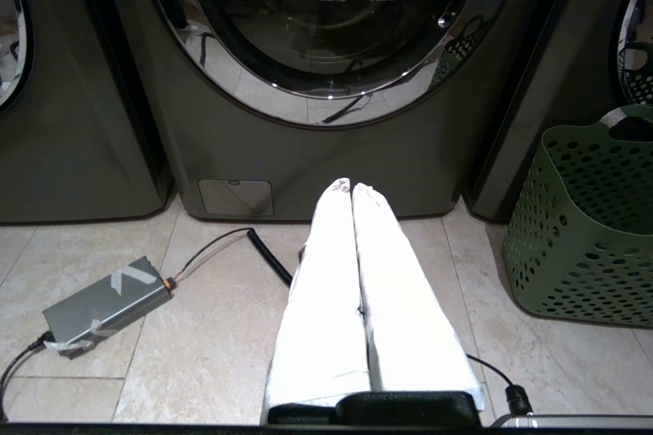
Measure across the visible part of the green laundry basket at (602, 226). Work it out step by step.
Physical size ≈ 38.7 cm
Endpoints: (602, 118), (602, 321)
Size in pixels = 321 - 118 = 203 px
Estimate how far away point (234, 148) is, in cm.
78.8
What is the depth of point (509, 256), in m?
0.86
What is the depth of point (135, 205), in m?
0.93
